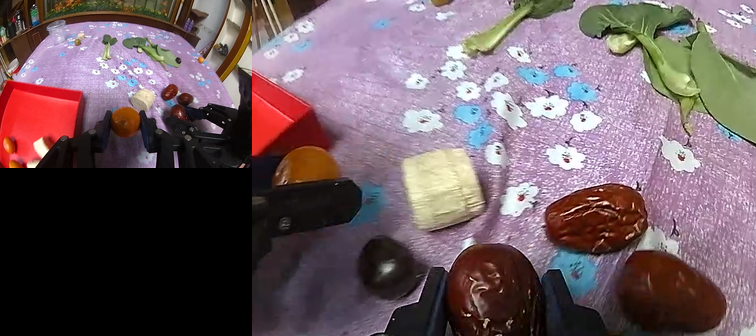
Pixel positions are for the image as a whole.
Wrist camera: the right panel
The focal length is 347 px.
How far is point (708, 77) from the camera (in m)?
0.20
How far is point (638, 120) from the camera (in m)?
0.19
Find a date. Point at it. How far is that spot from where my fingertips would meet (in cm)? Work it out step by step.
Where the fingertips would meet: pixel (495, 283), depth ~ 12.9 cm
Date: pixel (498, 317), depth ~ 9.8 cm
Forward = object depth - fingertip depth = 9.8 - 12.9 = -3.1 cm
Right of the fingertips ~ 0.1 cm
Down from the fingertips ~ 0.2 cm
Straight-line distance = sqrt(forward**2 + right**2 + down**2) = sqrt((-3.1)**2 + 0.1**2 + 0.2**2) = 3.1 cm
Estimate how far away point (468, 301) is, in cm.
10.1
